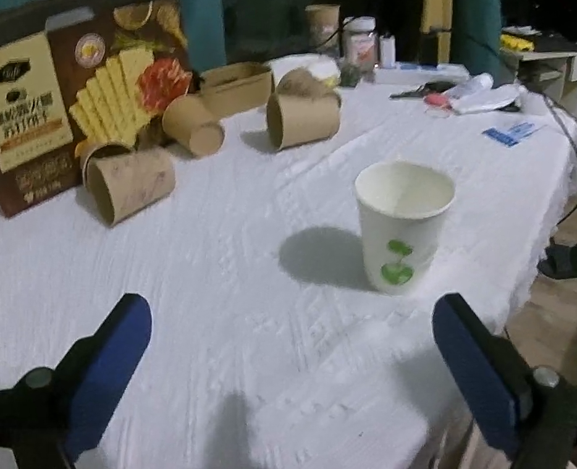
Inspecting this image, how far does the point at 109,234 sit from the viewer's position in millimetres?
378

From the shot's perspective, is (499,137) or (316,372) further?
(499,137)

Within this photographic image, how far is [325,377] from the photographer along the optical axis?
238mm

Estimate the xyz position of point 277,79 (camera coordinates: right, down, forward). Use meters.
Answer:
(-0.019, -0.269, 0.622)

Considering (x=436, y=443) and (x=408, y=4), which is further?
(x=408, y=4)

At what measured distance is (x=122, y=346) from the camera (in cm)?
9.3

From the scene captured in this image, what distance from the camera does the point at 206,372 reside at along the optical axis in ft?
0.81

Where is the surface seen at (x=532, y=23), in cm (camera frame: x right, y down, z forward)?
(123.7, -102.0, 139.2)

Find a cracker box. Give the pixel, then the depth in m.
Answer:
[73, 92], 0.407 m

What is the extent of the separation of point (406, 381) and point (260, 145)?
37.8 centimetres

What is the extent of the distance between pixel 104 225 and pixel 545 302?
1334 millimetres

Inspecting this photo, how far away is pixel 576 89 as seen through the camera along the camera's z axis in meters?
1.38

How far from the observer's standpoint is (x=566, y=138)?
1.535 feet

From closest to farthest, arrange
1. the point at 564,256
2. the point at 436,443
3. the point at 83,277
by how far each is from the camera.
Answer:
the point at 436,443 → the point at 83,277 → the point at 564,256

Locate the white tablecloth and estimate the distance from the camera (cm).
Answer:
[233, 266], 33.1 cm

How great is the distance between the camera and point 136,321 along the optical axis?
0.10m

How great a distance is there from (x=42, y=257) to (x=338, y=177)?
0.35m

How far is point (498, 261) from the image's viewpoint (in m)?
0.30

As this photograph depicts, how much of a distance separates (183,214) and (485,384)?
1.191 ft
